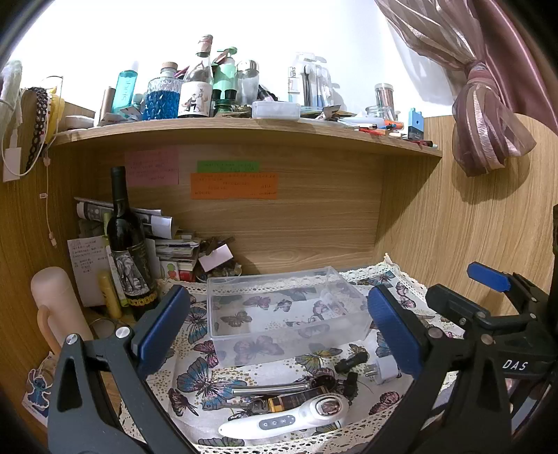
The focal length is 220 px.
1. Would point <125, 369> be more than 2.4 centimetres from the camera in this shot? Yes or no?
Yes
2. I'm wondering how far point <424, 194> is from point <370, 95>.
About 33.9 centimetres
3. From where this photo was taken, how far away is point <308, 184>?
About 53.1 centimetres
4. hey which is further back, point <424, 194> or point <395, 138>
Point <424, 194>
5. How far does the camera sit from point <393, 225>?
About 53.9 centimetres
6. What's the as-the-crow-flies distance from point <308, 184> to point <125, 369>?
About 52.5 centimetres
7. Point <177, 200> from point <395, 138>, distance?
About 47.9 centimetres
